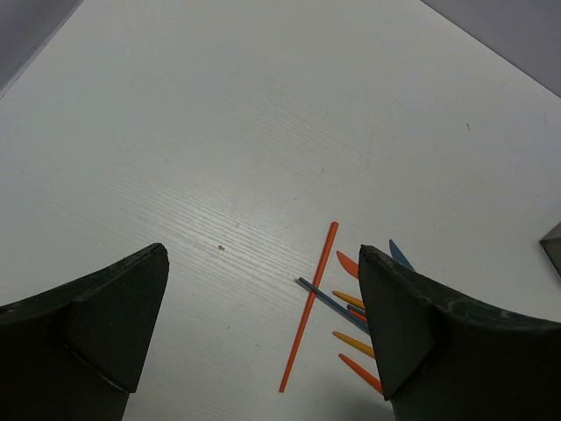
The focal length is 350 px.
For the next grasp on the dark blue-grey stick at pixel (x=322, y=296), shift left or shift right? Answer: right
to reach the orange stick at pixel (x=334, y=227) do the jaws go right? (yes/no) Answer: yes
How far ahead of the fingertips is the orange stick at pixel (x=334, y=227), measured along the gripper's pointing direction? Answer: around 15.8 cm
How far past the fingertips, in the pointing direction, is the dark blue-grey stick at pixel (x=322, y=296)? Answer: around 8.5 cm
